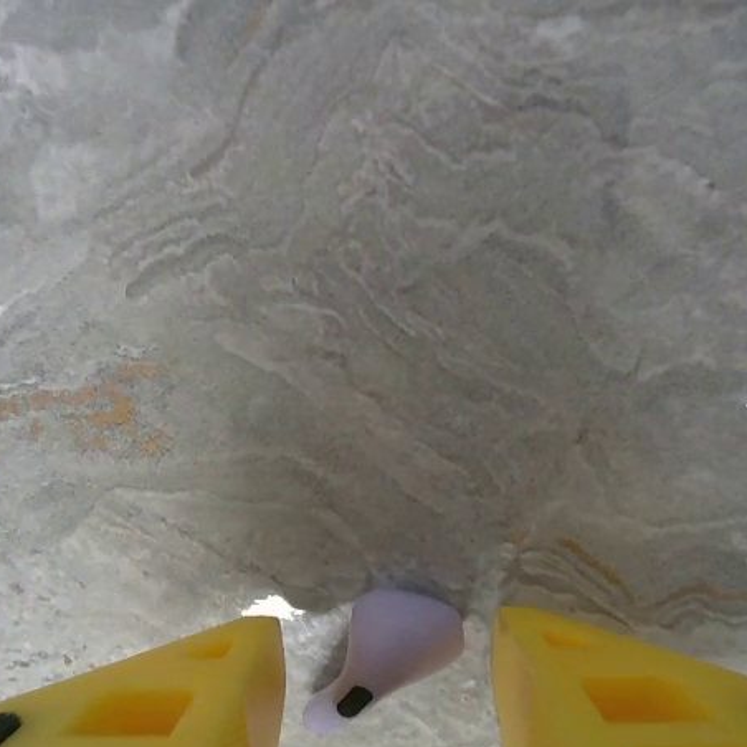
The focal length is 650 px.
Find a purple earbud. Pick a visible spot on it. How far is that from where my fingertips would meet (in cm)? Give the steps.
Where the fingertips would meet: pixel (387, 641), depth ≈ 9.3 cm
Purple earbud: pixel (387, 650), depth ≈ 8.7 cm
Ahead = object depth - fingertip depth = 8.7 - 9.3 = -0.6 cm
Right of the fingertips ≈ 0.0 cm
Down from the fingertips ≈ -0.1 cm
Straight-line distance = √(ahead² + right² + down²) = √((-0.6)² + 0.0² + (-0.1)²) = 0.6 cm
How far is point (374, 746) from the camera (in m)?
0.107
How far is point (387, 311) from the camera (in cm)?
8.4
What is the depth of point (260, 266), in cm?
8.4
